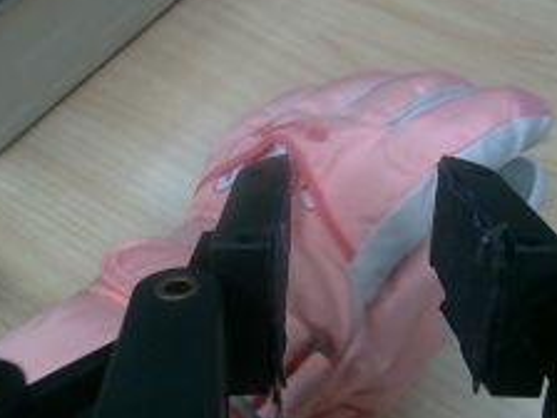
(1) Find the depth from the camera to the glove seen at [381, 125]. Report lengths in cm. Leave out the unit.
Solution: 16.5
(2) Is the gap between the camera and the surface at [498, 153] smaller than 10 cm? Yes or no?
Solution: no
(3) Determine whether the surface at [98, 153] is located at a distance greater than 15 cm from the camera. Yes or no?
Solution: yes
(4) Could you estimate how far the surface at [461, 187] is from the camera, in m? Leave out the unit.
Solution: 0.089
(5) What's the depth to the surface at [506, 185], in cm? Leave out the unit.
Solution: 8.9
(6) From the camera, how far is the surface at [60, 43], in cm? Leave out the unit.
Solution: 27.0
